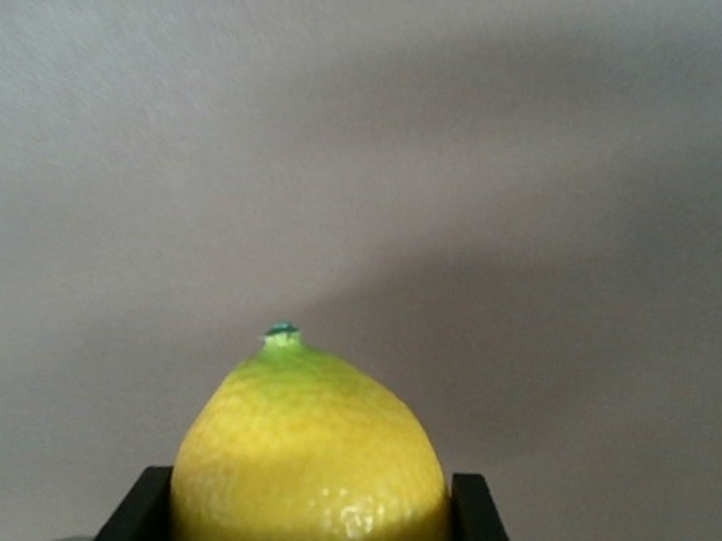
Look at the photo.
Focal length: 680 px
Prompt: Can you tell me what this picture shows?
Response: A yellow lemon with a green-tinged stem end sits between two black gripper fingers in front of a plain greyish surface with soft shadows.

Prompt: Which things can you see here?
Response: A lemon, black gripper fingers, a plain grey surface

Prompt: Estimate depth: the point at (410, 322). Roughly is fine.
Response: Around 25 cm

Prompt: how far away is the point at (685, 424) from the camera in this shot
Roughly is fine.
Response: Around 27 cm

Prompt: In terms of distance from the camera, does the lemon at pixel (311, 512) exceed the point at (23, 438)?
Response: No

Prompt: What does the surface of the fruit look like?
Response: Glossy and slightly dimpled

Prompt: Does the point at (50, 137) lie farther from the camera than the point at (327, 490)?
Response: Yes

